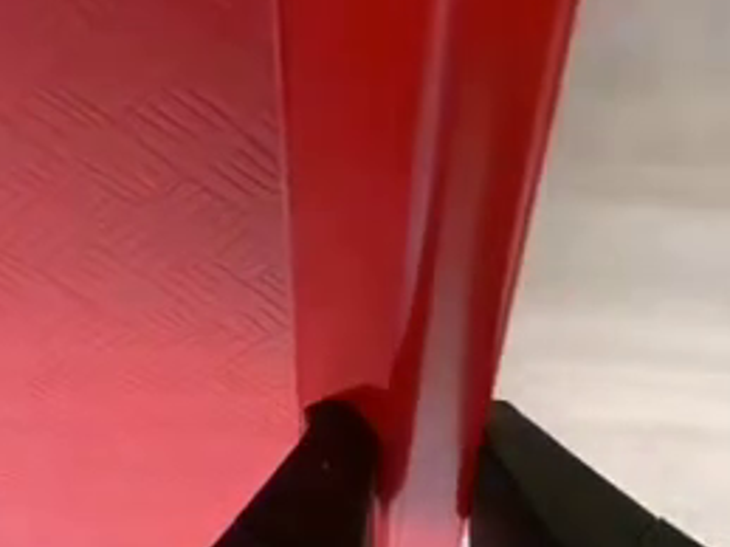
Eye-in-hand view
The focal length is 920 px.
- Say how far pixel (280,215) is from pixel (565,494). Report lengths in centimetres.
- They're about 5.0 centimetres apart.
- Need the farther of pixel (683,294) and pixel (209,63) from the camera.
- The more distant is pixel (683,294).
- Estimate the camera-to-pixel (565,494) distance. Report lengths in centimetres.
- Roughly 7.8 centimetres.
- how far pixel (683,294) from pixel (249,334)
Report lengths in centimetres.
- ~6.2 centimetres
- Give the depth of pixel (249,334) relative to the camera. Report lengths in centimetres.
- I'd estimate 12.3 centimetres.
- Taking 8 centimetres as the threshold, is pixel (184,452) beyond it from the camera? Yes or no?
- yes
